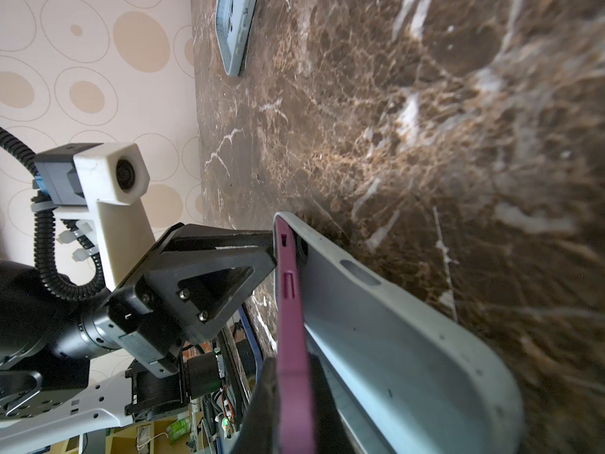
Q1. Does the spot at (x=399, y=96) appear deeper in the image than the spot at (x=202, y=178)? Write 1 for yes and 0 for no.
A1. 0

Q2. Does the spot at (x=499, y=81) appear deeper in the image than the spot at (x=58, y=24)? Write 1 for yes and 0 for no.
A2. 0

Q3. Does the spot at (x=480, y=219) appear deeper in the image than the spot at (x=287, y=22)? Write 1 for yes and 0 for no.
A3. 0

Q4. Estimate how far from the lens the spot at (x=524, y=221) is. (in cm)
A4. 6.4 centimetres

